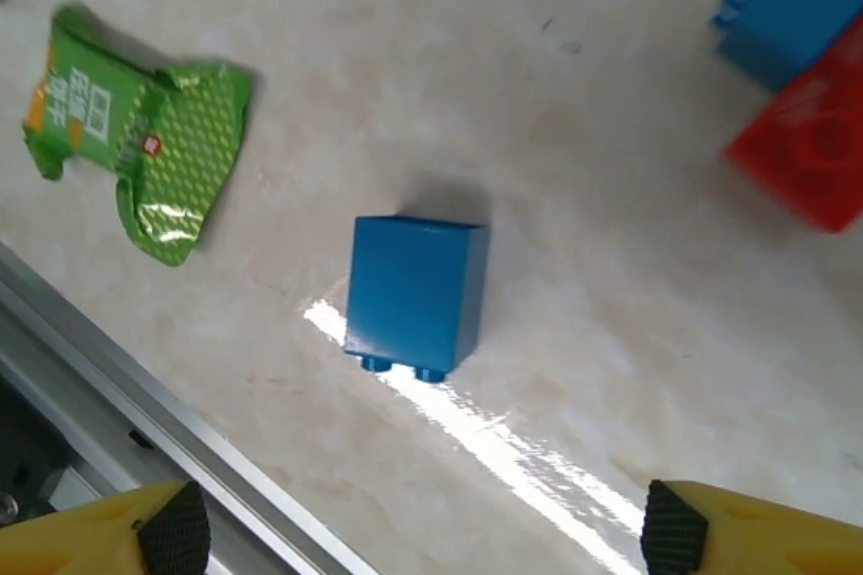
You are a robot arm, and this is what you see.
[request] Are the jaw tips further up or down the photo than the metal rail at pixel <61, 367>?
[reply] down
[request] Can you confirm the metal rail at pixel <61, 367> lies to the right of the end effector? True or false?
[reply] false
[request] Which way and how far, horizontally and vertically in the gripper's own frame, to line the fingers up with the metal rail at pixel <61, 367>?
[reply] left 15.0 centimetres; down 7.1 centimetres
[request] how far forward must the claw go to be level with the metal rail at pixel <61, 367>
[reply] about 14.4 centimetres
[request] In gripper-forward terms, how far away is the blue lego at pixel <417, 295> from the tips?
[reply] about 7.6 centimetres
